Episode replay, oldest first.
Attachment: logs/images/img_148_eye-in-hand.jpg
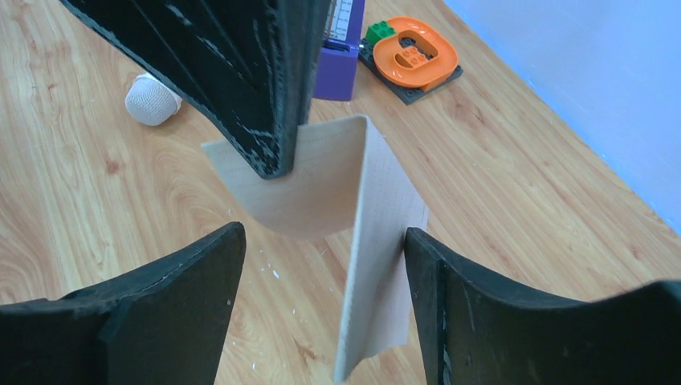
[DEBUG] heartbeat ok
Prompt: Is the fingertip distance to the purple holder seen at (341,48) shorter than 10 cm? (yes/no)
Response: No

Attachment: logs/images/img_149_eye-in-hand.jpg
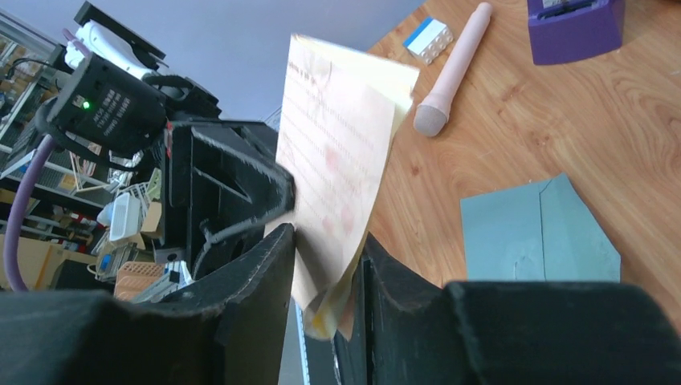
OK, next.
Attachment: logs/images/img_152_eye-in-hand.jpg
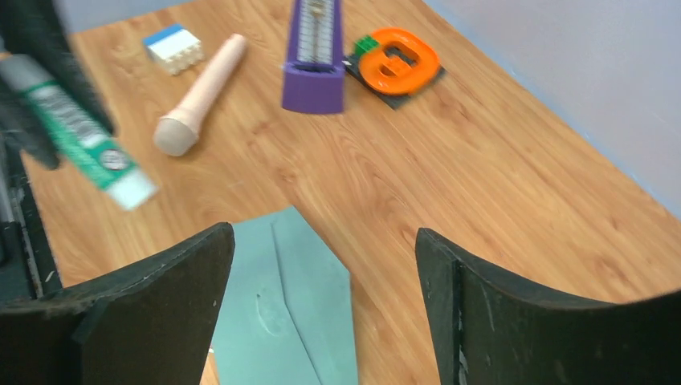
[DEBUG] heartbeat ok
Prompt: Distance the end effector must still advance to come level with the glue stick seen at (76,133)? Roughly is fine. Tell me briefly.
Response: 3 cm along the approach axis.

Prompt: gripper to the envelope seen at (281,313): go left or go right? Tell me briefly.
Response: Left!

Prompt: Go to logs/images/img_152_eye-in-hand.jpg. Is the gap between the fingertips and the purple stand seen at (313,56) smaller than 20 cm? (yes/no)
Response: No

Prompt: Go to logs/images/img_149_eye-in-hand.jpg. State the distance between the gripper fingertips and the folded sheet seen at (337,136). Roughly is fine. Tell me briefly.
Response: 5 cm, roughly.

